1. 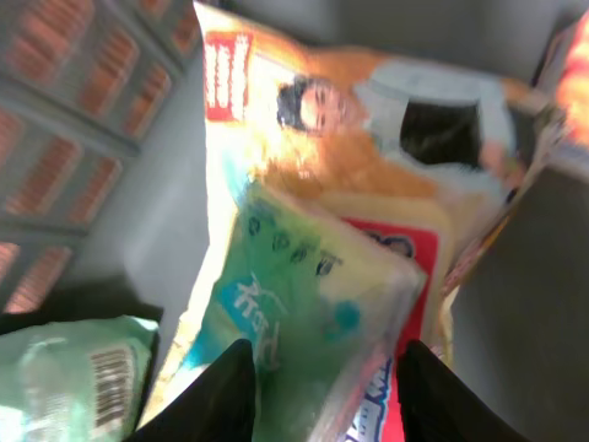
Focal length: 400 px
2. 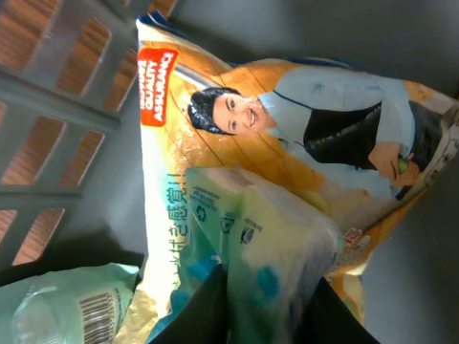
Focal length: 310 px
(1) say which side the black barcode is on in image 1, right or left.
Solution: Left
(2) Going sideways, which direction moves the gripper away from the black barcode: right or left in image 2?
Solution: Right
